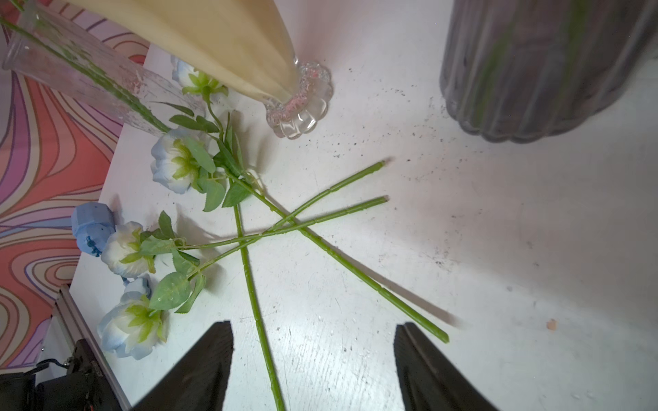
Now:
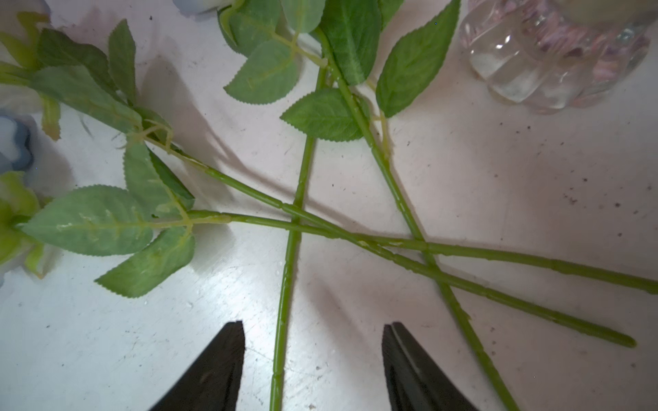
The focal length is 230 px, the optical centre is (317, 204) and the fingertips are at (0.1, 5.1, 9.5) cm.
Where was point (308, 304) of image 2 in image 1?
[260, 279]
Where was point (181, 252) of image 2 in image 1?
[201, 285]
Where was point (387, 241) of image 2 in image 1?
[274, 227]
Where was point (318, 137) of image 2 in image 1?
[236, 204]
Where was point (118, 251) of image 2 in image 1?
[182, 300]
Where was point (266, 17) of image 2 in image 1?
[204, 174]
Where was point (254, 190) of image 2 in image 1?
[223, 242]
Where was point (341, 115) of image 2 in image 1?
[241, 190]
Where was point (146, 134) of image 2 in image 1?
[176, 245]
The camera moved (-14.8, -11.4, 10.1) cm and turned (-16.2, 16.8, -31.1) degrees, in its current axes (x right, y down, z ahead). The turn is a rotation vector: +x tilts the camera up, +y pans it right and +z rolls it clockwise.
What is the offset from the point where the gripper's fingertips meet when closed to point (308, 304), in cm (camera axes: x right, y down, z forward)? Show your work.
In image 1: (260, 279)
Lens distortion: small
Without the rotation = (260, 279) rotated by (16.2, -16.8, 31.1) degrees = (169, 156)
Shift in y = 156 - 304 = -148 px
Pixels from centre = 156 - 204 = -48 px
Depth = (focal length * move down - pixels from centre * move ahead) / shift = (230 * (-11.4) - (-48) * 10.1) / (-148) = (-2622 - (-484.8)) / (-148) = -2137.2 / (-148) = 14.4 cm
Right of the camera: about -0.6 cm
Down from the camera: about 5.9 cm
Offset = (right, down, depth) - fingertips = (-0.6, 5.9, 14.4) - (0.1, 5.1, 9.5) = (-0.7, 0.8, 4.9) cm
Is that point where the fingertips would close? no
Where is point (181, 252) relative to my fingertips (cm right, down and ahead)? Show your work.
In image 1: (201, 285)
Lens distortion: small
Without the rotation = (201, 285) rotated by (16.2, -16.8, 31.1) degrees = (90, 124)
Shift in y = 124 - 252 = -128 px
Pixels from centre = 124 - 204 = -80 px
Depth = (focal length * move down - pixels from centre * move ahead) / shift = (230 * (-11.4) - (-80) * 10.1) / (-128) = (-2622 - (-808)) / (-128) = -1814 / (-128) = 14.2 cm
Right of the camera = (x - centre x) * depth / focal length = (181 - 317) * 14.2 / 230 = -8.4 cm
Down from the camera = (y - centre y) * depth / focal length = (252 - 204) * 14.2 / 230 = 3.0 cm
Offset = (right, down, depth) - fingertips = (-8.4, 3.0, 14.2) - (0.1, 5.1, 9.5) = (-8.5, -2.1, 4.7) cm
Is that point where the fingertips would close? no
